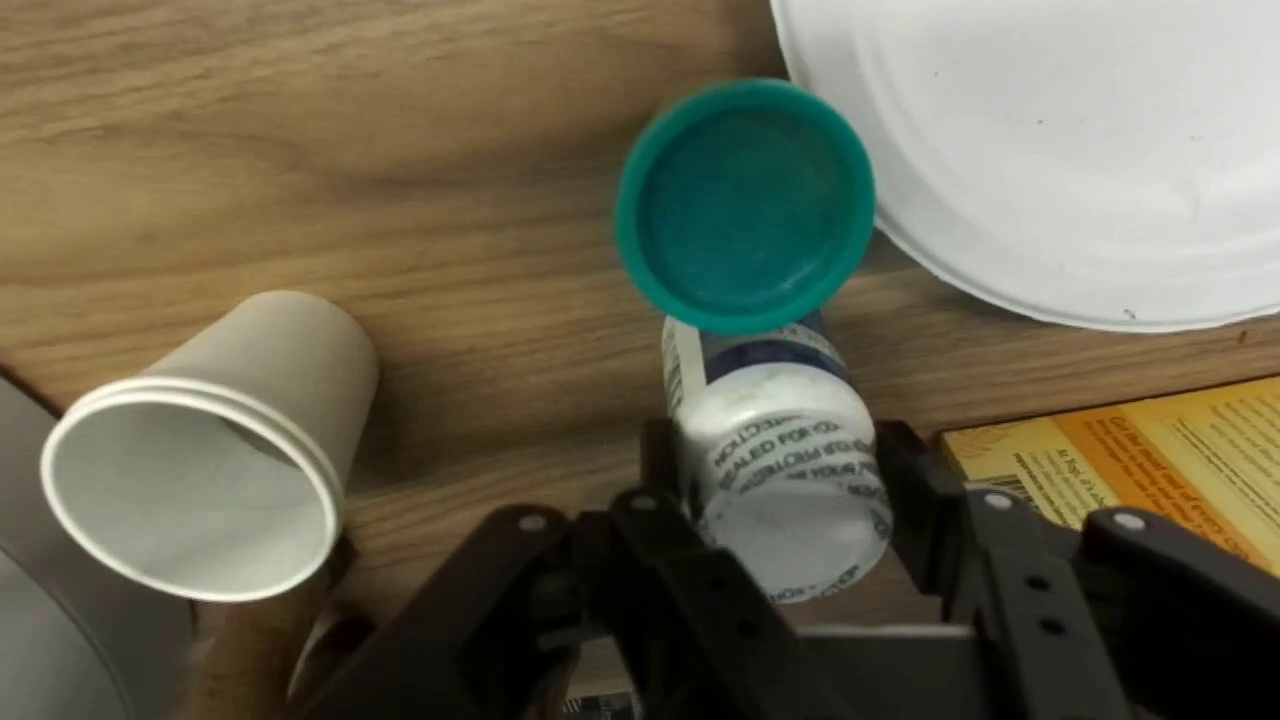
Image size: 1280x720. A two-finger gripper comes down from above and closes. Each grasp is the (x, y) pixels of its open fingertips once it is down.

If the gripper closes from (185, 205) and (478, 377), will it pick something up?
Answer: No

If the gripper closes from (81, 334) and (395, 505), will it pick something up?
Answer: Yes

